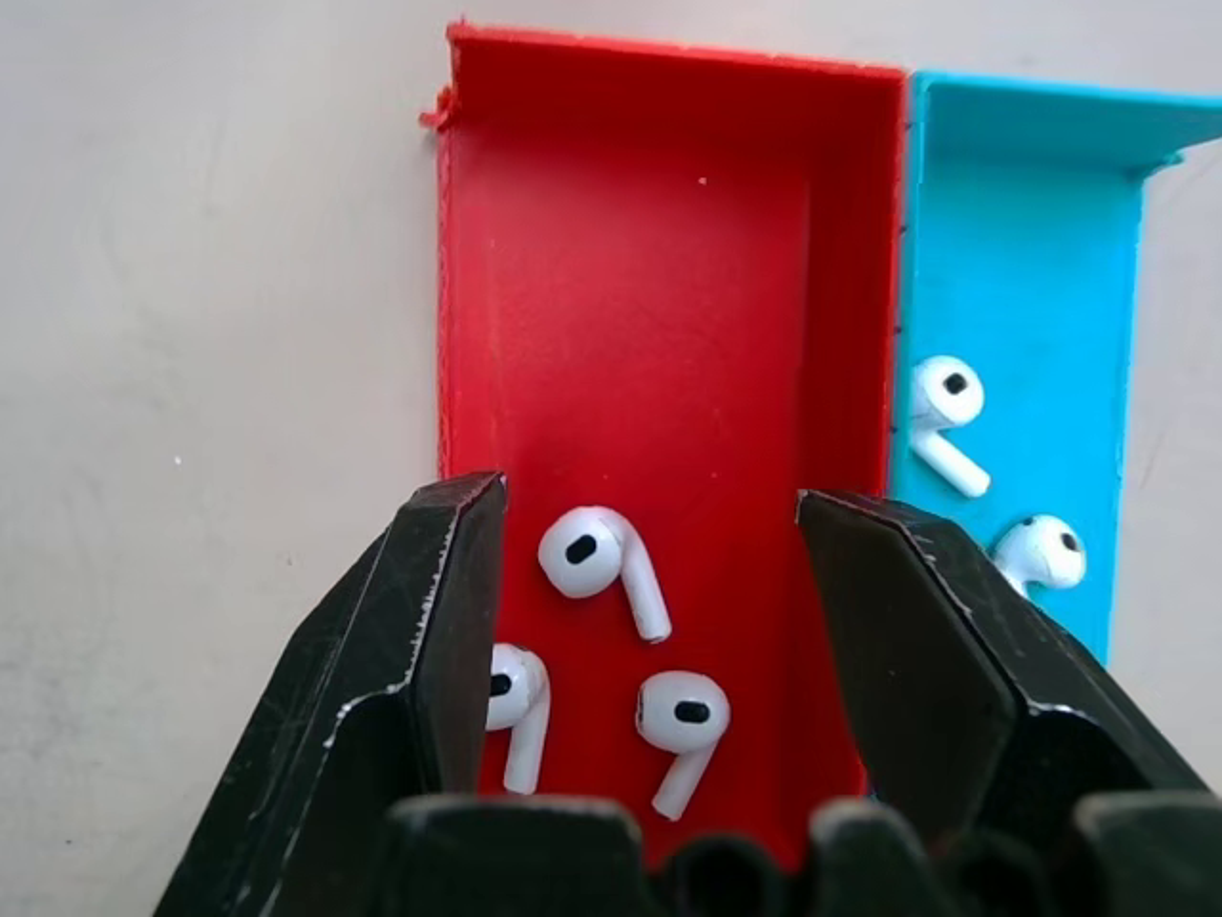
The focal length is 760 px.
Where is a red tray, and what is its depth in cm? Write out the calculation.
Pixel: (673, 218)
Endpoints: (442, 439), (884, 457)
Size in the image = √((884 − 442)² + (457 − 439)²) = 442 px
Actual size ≈ 8.0 cm
Depth = focal length × actual size / size in the image = 760 × 8.0 / 442 = 13.8 cm
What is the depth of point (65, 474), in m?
0.131
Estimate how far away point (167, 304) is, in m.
0.134
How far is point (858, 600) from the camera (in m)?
0.087
